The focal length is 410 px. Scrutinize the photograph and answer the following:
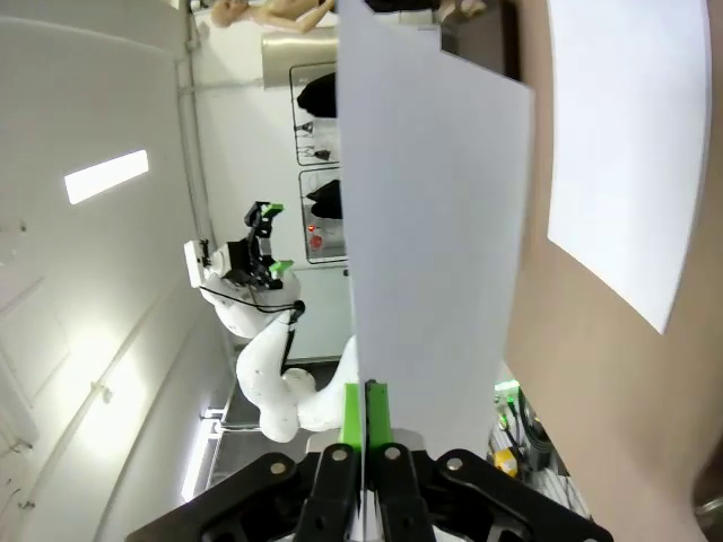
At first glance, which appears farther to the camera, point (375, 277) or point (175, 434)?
point (175, 434)

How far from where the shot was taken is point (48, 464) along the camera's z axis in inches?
57.36

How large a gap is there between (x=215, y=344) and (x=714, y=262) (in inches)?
190.62

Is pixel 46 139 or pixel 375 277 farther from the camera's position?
pixel 46 139

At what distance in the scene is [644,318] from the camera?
283 mm

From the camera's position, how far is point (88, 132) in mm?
2099

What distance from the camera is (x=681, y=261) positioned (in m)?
0.23

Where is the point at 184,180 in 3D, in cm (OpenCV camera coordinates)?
(-188.6, -109.3, 390.7)

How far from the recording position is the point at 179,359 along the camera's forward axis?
3.44 metres

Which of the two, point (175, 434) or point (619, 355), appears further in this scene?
point (175, 434)

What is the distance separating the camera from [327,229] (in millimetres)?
4655

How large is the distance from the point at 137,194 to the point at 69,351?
58.33 inches

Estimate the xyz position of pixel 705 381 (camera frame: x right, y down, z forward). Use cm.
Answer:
(23.9, 6.8, 20.7)

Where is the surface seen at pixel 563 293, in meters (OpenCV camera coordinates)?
(0.226, 0.010, 0.426)

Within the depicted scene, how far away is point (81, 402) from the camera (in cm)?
189.2

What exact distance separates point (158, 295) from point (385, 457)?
3.56 metres

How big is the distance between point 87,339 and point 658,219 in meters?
2.65

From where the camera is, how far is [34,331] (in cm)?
155.5

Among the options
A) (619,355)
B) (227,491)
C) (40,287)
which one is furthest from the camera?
(40,287)

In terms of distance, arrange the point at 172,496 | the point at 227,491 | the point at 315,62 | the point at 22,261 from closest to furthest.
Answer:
the point at 227,491
the point at 22,261
the point at 172,496
the point at 315,62

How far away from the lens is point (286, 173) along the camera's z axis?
4356 millimetres

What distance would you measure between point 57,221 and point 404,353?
7.973ft

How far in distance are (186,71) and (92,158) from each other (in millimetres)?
2141
